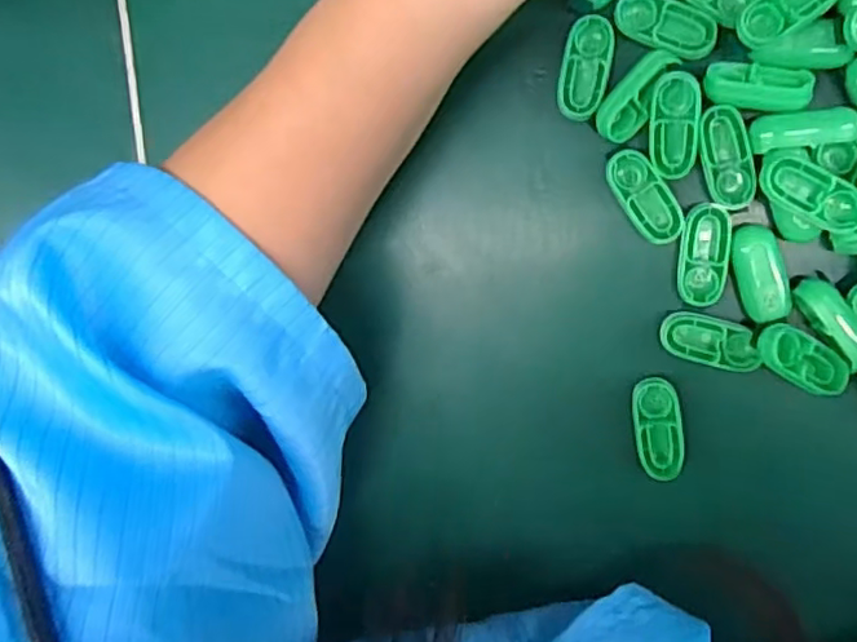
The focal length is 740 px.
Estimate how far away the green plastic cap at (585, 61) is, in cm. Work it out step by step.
Opposite edges: (595, 13), (574, 121)
Real span: about 3.7 cm
Span in pixels = sqrt((595 - 574)^2 + (121 - 13)^2) = 110 px
Depth = focal length * real span / span in pixels = 740 * 3.7 / 110 = 24.9 cm
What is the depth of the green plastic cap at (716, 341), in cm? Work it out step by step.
Opposite edges: (658, 329), (760, 357)
Real span: about 3.6 cm
Span in pixels = sqrt((760 - 658)^2 + (357 - 329)^2) = 106 px
Depth = focal length * real span / span in pixels = 740 * 3.6 / 106 = 25.1 cm
